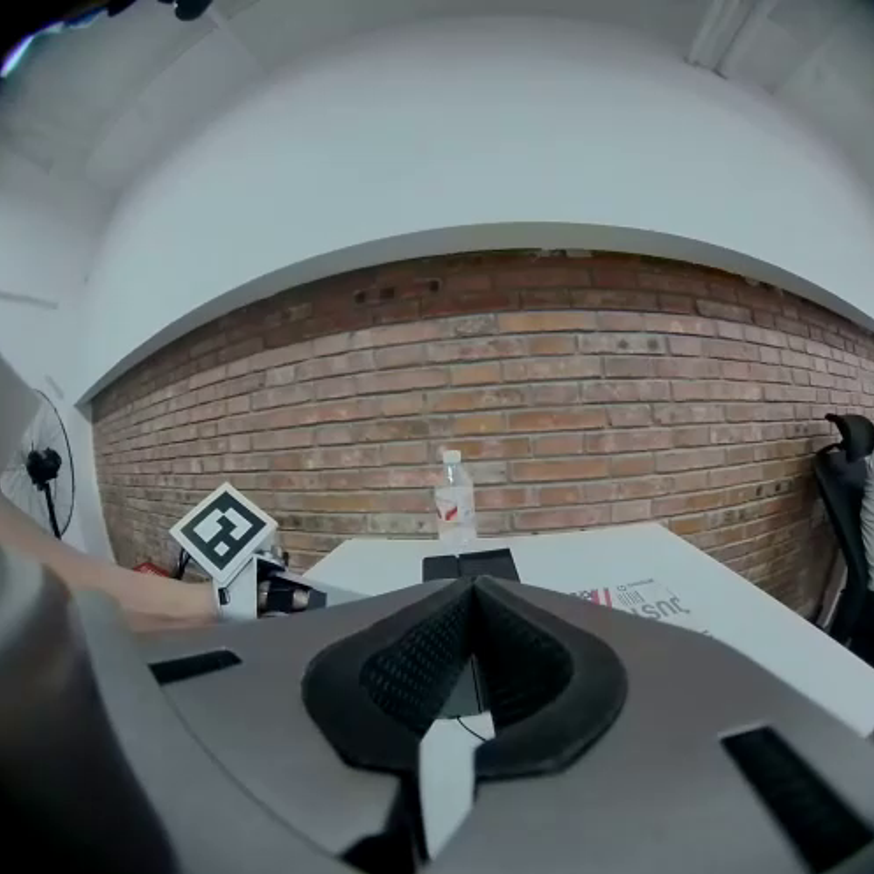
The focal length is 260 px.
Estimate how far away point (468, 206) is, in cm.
44.5
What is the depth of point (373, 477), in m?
0.65
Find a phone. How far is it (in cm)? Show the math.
Location: (472, 567)
Opposite edges: (422, 564), (514, 564)
Size in the image = 514 - 422 = 92 px
Actual size ~ 12.1 cm
Depth = focal length * actual size / size in the image = 260 * 12.1 / 92 = 34.2 cm
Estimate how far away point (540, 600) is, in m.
0.09
